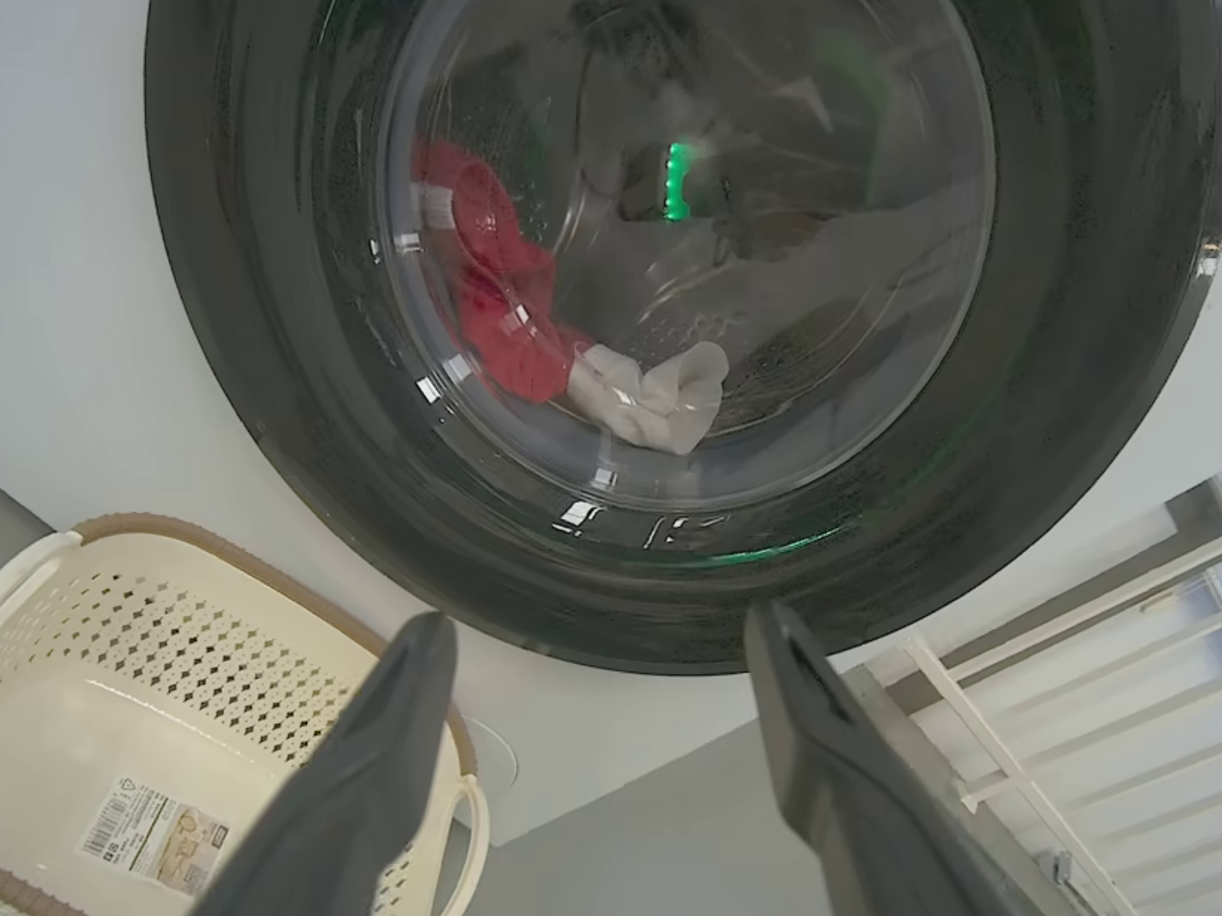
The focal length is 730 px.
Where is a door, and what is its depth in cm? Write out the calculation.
Position in the image: (266, 354)
Edges: (194, 328), (1191, 328)
Span in pixels = 1191 - 194 = 997 px
Actual span ≈ 44.5 cm
Distance from the camera = focal length · actual span / span in pixels = 730 · 44.5 / 997 = 32.6 cm
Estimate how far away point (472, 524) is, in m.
0.383
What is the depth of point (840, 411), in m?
0.396
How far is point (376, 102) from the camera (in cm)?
32.2
